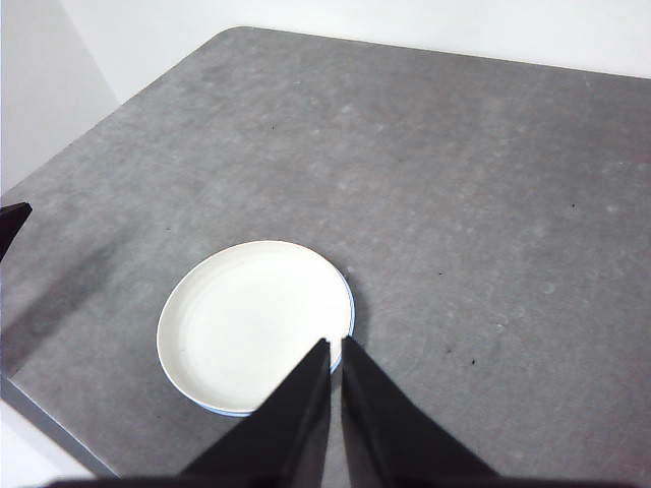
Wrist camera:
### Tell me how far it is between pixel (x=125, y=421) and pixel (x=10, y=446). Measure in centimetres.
12.3 centimetres or so.

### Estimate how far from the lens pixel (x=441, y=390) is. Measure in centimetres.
42.7 centimetres from the camera.

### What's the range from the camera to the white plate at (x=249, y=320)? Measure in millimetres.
Roughly 504 millimetres.

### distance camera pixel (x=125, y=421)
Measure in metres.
It's about 0.463 metres away.

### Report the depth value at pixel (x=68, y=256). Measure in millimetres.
The camera is 630 millimetres from pixel (x=68, y=256).

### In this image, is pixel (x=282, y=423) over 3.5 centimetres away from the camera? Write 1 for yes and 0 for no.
1

